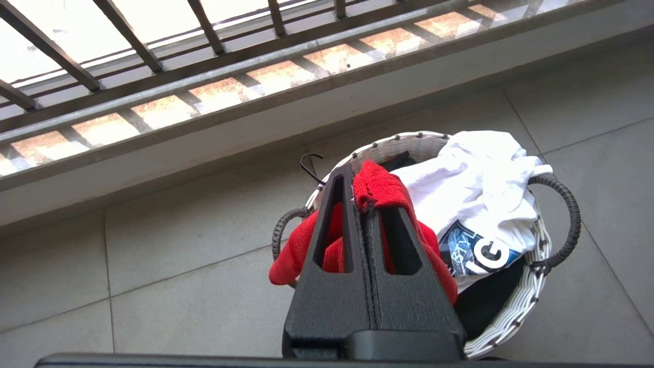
Prompt: Compare the depth of point (540, 177) and point (307, 148); which is closer to the camera? Answer in a sentence.
Response: Of point (540, 177) and point (307, 148), the one in front from the camera's view is point (540, 177).

Prompt: Where along the depth axis is point (515, 95), counting from the camera? Answer in a sentence.
Response: From where the picture was taken, point (515, 95) is about 98.5 centimetres away.

Prompt: What's the distance from my viewpoint to point (281, 185)? Answer in a sentence.
Response: The z-distance from the camera to point (281, 185) is 94.1 centimetres.

